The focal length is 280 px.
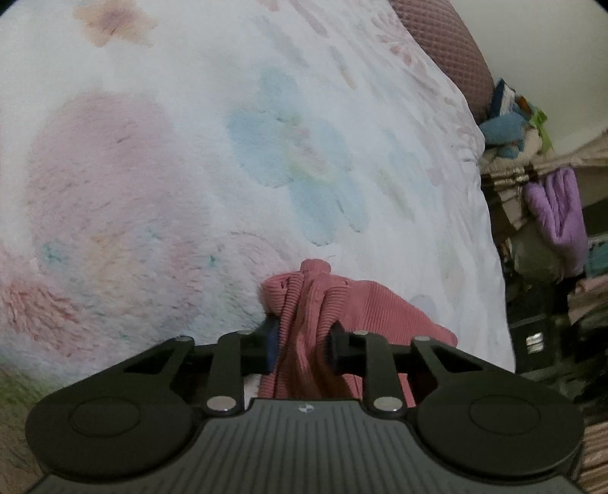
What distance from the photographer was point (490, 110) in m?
1.41

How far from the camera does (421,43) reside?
45.70 inches

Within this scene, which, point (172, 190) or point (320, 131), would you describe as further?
point (320, 131)

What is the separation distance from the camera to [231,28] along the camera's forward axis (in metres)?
0.20

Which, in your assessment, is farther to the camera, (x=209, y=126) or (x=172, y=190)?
(x=209, y=126)

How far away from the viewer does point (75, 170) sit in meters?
0.08

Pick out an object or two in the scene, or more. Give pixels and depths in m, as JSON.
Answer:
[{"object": "fluffy flower-print blanket", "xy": [152, 190], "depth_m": 0.104}]

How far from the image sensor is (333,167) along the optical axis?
25.0 centimetres

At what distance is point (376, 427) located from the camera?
0.173ft

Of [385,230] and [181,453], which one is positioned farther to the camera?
[385,230]

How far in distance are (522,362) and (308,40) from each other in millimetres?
3496

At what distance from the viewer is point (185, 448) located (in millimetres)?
44

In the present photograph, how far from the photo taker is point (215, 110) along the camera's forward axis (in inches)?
6.26

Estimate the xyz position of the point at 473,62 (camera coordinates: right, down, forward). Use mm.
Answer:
(1045, -1177, 1218)

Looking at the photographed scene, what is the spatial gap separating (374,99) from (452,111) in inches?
39.46

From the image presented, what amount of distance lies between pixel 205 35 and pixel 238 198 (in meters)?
0.16

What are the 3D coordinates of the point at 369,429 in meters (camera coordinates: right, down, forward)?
(0.014, 0.039, 0.052)

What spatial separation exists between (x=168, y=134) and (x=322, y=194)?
0.13m
